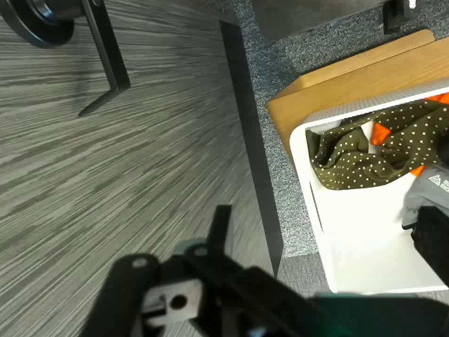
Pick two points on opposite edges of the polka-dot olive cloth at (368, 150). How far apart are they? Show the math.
Physical span ≈ 20.5 cm
Edges: (313, 165), (446, 131)
Span in pixels = √((446 - 313)² + (165 - 131)²) = 137 px
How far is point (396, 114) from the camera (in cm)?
53.4
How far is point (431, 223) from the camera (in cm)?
14.7
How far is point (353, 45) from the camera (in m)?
1.21
